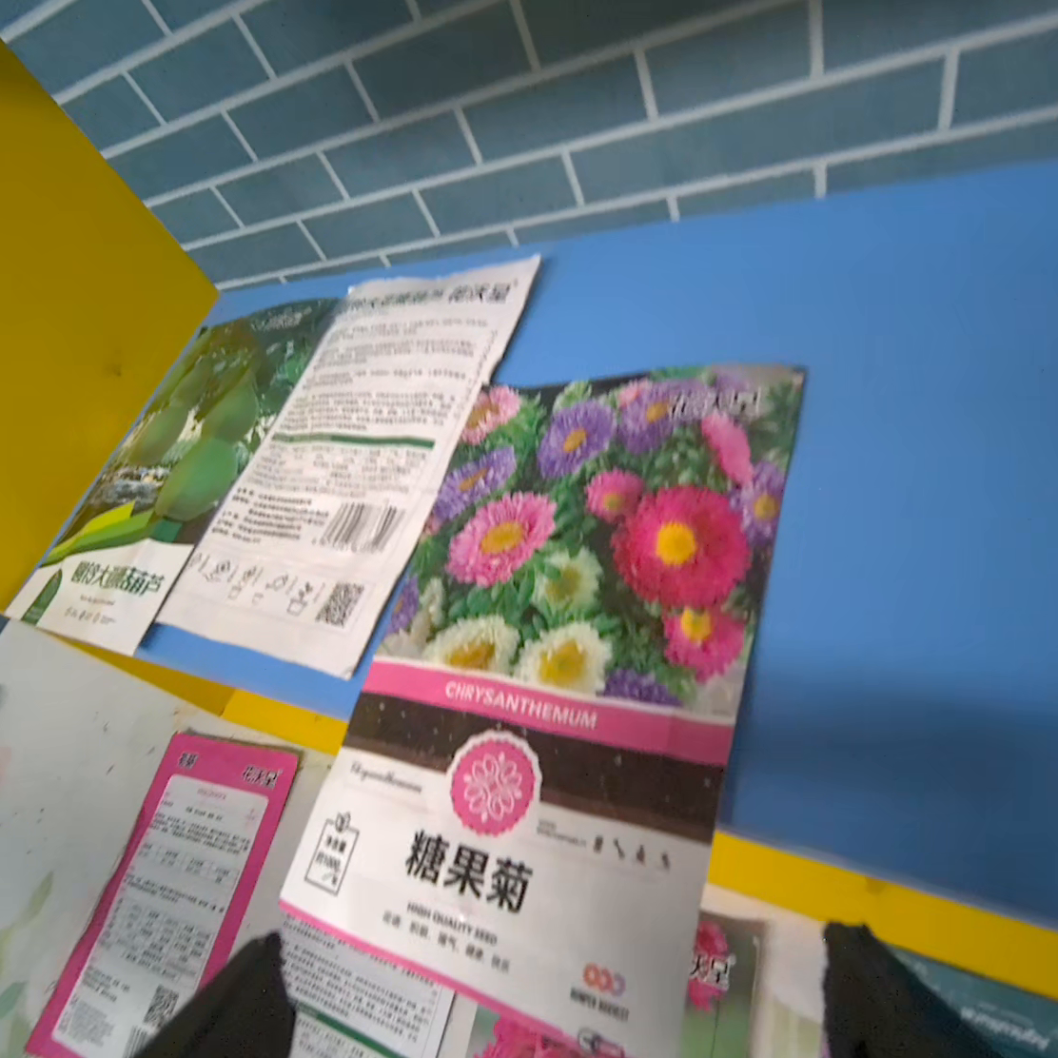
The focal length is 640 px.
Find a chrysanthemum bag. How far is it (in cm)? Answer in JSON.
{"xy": [563, 643], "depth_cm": 17.7}
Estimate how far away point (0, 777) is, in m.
0.484
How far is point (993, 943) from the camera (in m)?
0.221
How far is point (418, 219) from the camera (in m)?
0.497
